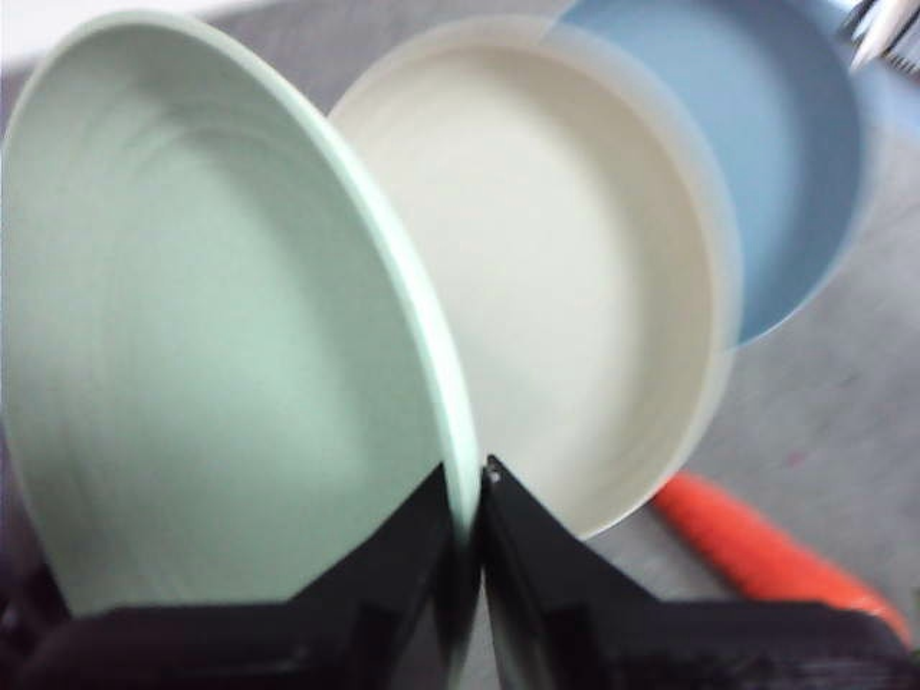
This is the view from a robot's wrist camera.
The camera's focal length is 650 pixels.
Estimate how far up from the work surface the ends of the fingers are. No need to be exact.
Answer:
7 inches
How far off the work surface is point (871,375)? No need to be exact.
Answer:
0 inches
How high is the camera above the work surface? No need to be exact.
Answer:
12 inches
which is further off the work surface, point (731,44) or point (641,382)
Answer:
point (731,44)
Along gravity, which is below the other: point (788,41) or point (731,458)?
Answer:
point (731,458)
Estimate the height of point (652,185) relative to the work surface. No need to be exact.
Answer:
7 inches
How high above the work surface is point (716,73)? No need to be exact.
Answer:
6 inches
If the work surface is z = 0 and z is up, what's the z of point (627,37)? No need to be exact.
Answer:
5 inches
